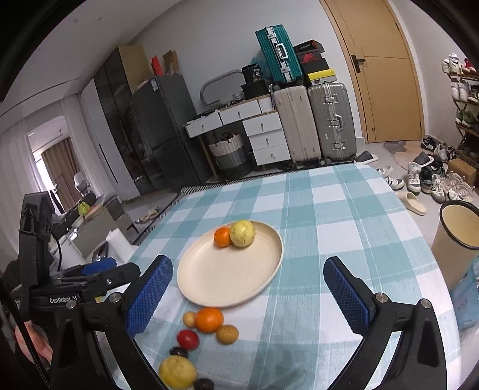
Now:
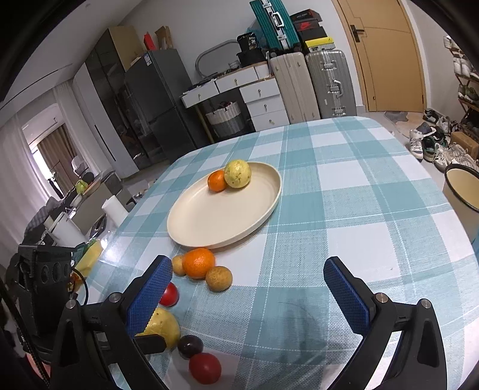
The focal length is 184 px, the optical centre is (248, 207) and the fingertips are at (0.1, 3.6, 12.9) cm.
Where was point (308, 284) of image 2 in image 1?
[301, 341]
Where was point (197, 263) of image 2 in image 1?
[208, 322]
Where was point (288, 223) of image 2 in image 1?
[287, 287]
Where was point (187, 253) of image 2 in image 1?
[199, 312]
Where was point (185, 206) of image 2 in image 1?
[192, 260]
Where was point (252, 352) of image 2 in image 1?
out of view
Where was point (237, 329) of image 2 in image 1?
[242, 373]
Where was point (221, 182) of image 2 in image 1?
[227, 239]
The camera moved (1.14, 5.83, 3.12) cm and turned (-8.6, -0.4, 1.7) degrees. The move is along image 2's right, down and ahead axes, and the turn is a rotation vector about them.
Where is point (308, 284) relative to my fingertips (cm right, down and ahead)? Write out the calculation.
Same point in image 1: (301, 341)
Lens distortion: too large to triangulate
Estimated depth ≈ 16.9 cm
Right of the camera ≈ 6.1 cm
Down from the camera ≈ 7.8 cm
Offset = (right, down, depth) - fingertips = (6.1, 7.8, 16.9) - (0.1, 3.6, 12.9) = (6.0, 4.2, 4.0) cm
Would closing now pinch that exact spot? no
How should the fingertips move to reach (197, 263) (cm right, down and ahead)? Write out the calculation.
Same point in image 1: (208, 322)
Lens distortion: too large to triangulate
Estimated depth ≈ 20.3 cm
Right of the camera ≈ -5.9 cm
Down from the camera ≈ 6.5 cm
Offset = (right, down, depth) - fingertips = (-5.9, 6.5, 20.3) - (0.1, 3.6, 12.9) = (-6.0, 2.9, 7.4) cm
Would closing now pinch that exact spot? no
